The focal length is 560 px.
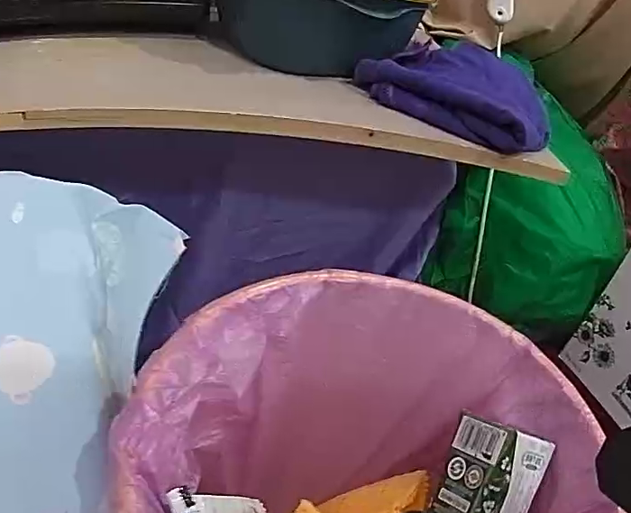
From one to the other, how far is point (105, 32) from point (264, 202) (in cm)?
26.8

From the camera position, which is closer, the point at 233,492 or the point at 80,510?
the point at 80,510

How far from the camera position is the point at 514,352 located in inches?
11.92

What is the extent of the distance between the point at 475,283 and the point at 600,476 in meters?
0.62

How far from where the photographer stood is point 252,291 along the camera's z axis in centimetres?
28.3

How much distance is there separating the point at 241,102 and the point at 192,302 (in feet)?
0.93

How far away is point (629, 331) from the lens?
0.64 metres

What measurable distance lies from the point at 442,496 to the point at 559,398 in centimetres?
8.6

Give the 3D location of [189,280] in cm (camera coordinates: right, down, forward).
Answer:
(-14.5, 2.7, 63.1)

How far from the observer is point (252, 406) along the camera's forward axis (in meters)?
0.31

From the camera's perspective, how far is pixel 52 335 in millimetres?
265

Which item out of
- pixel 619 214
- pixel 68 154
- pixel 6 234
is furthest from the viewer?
pixel 619 214

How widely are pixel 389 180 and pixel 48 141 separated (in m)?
0.36

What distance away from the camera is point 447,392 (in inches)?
12.86

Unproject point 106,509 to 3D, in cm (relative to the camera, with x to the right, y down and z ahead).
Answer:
(-8.6, 10.4, 20.1)

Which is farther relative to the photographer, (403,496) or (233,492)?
(233,492)

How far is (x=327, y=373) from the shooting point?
0.32 meters

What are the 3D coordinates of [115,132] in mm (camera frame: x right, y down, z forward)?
(-173, -118, 469)

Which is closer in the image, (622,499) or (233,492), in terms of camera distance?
(622,499)

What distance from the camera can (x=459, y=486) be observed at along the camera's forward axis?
0.27 metres

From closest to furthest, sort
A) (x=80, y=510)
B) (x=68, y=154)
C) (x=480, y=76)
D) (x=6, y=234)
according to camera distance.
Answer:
(x=80, y=510) → (x=6, y=234) → (x=68, y=154) → (x=480, y=76)

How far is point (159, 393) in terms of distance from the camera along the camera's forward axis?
8.62 inches

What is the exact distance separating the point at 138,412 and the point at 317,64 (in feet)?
1.36
